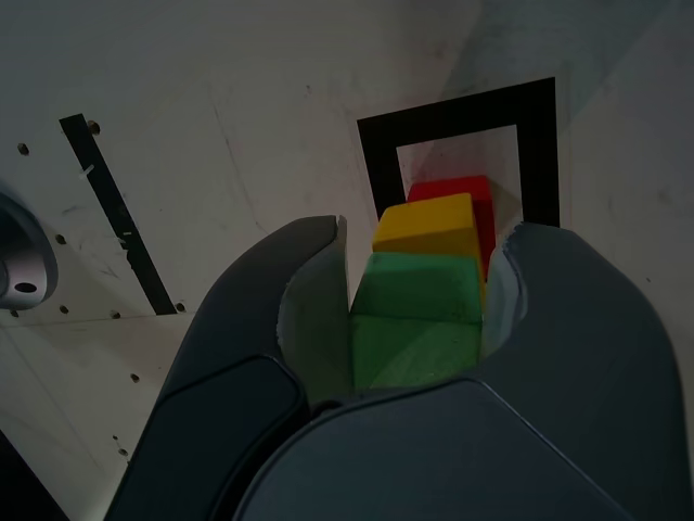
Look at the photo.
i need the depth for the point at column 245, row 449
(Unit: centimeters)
Depth: 6 centimeters.
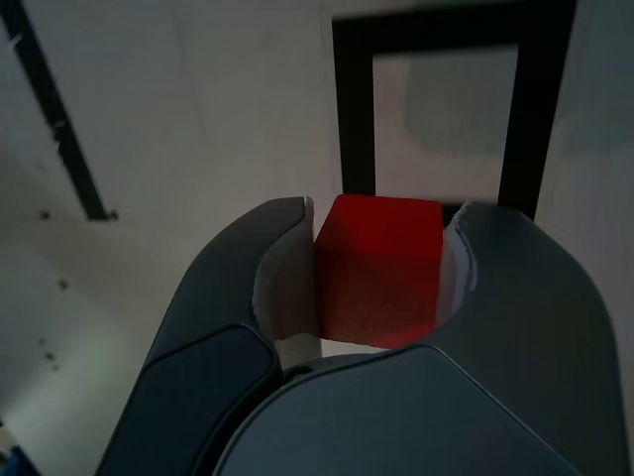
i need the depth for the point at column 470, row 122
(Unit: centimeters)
Depth: 18 centimeters.
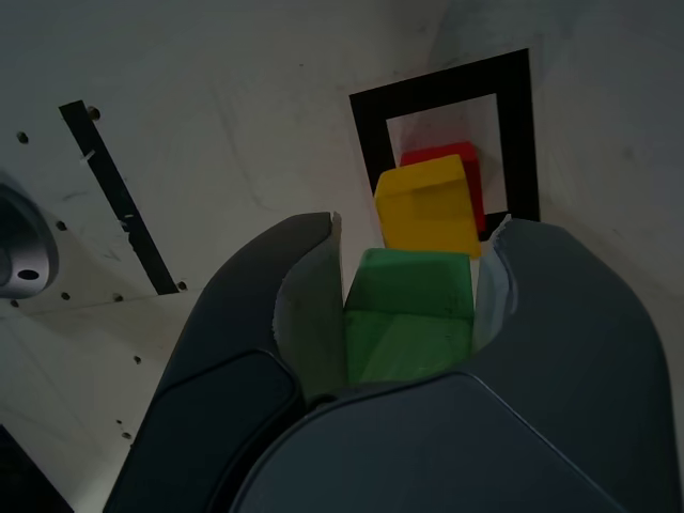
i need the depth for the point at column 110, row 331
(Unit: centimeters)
Depth: 37 centimeters.
